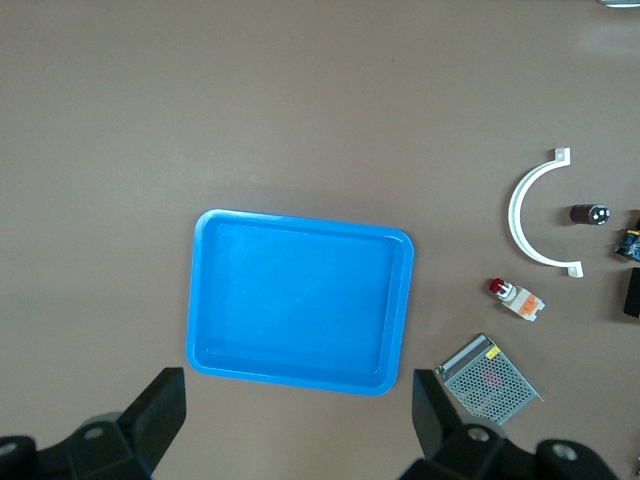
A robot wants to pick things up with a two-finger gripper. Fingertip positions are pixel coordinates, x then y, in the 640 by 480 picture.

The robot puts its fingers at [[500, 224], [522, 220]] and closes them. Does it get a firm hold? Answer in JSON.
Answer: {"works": true}

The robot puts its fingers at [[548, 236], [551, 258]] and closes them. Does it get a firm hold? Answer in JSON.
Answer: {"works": false, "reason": "too_narrow"}

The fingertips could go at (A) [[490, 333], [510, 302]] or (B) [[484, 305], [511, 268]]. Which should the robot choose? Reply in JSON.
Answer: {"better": "B", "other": "finger_hits_object"}

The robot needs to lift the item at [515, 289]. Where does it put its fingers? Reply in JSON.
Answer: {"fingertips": [[501, 311], [522, 281]]}

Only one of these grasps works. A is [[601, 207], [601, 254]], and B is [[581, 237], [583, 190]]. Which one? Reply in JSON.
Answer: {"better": "B", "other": "slips"}

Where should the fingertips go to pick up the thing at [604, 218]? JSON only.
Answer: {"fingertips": [[584, 229], [587, 197]]}

